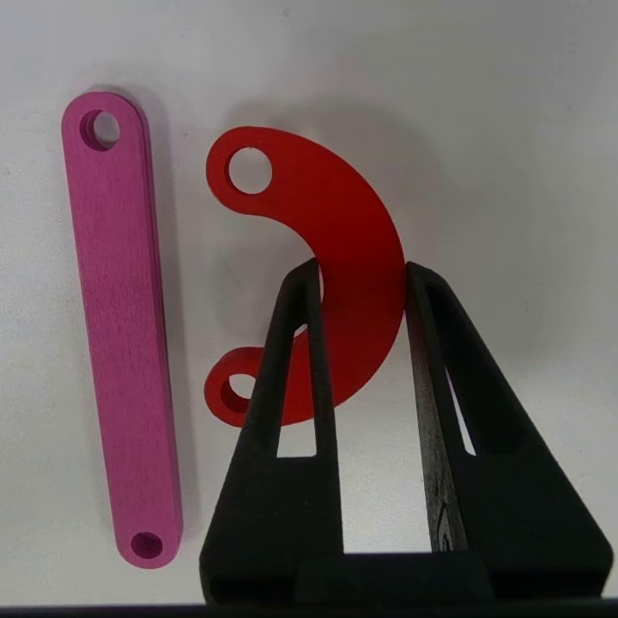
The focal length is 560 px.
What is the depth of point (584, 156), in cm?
13.5
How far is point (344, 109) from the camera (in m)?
0.132
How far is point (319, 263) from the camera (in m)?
0.124
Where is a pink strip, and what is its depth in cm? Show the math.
Position in the image: (120, 325)
Endpoints: (101, 91), (149, 568)
Span in the image = sqrt((149 - 101)**2 + (568 - 91)**2) = 479 px
Actual span ~ 12.8 cm
Depth = focal length * actual span / span in the image = 560 * 12.8 / 479 = 15.0 cm
